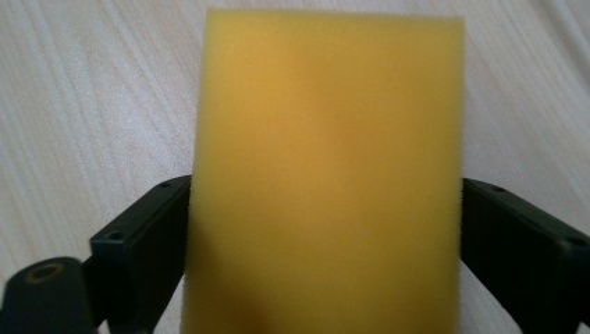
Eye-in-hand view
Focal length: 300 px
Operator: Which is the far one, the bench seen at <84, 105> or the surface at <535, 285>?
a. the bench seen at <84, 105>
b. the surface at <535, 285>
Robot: a
